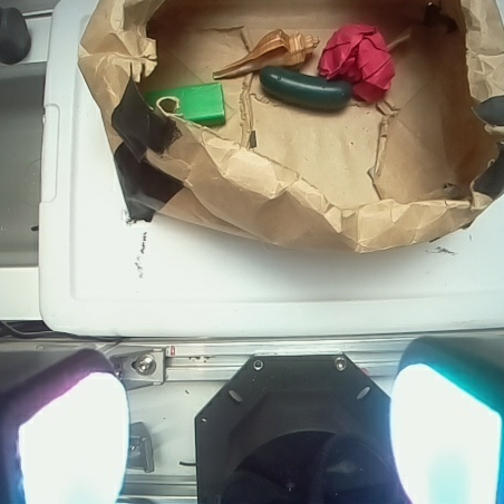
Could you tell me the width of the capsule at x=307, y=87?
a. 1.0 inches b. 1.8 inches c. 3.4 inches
a
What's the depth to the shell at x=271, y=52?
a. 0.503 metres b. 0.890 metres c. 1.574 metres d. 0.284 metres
d
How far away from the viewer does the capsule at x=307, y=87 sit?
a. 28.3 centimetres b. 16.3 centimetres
a
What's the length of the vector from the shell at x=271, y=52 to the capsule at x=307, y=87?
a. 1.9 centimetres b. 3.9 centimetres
b
